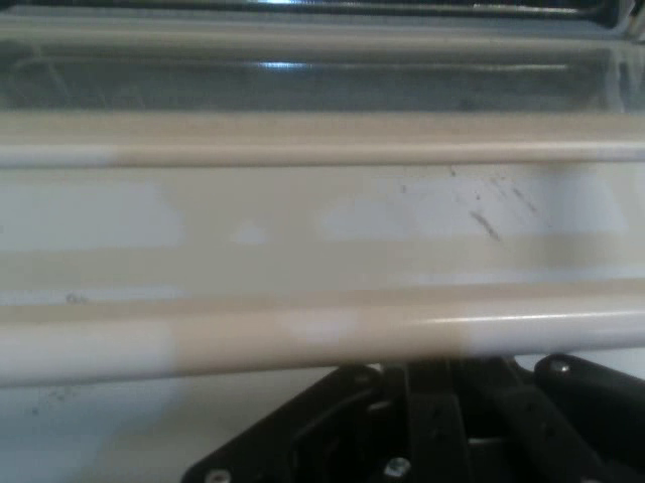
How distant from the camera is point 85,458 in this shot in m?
0.264

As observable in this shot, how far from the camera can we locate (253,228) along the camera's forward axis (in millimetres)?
346

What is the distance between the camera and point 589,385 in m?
0.129

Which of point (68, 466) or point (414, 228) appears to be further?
point (414, 228)

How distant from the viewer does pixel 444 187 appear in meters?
0.361

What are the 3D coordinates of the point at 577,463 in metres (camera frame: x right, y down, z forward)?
(0.039, 0.034, 0.095)

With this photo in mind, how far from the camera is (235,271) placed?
33.3cm

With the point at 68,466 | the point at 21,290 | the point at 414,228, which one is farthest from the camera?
the point at 414,228

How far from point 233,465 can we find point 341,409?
0.027 m

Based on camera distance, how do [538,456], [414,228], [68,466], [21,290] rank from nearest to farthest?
[538,456] → [68,466] → [21,290] → [414,228]

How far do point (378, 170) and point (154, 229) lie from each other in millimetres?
135

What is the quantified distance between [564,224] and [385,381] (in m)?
0.260

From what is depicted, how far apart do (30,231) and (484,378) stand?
0.267 m

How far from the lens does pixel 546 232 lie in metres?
0.353

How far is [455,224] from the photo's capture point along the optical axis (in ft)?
1.148

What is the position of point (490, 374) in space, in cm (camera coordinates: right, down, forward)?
(3.6, 2.9, 13.1)

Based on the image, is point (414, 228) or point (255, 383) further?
point (414, 228)

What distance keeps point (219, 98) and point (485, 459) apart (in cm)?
32.1

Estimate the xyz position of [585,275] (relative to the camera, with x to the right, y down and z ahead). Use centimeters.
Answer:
(14.6, 1.9, 34.2)

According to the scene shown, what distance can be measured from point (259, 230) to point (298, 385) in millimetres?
92

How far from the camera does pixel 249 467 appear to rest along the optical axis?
0.102 metres

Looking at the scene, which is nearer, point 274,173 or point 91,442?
point 91,442

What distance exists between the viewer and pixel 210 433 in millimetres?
289
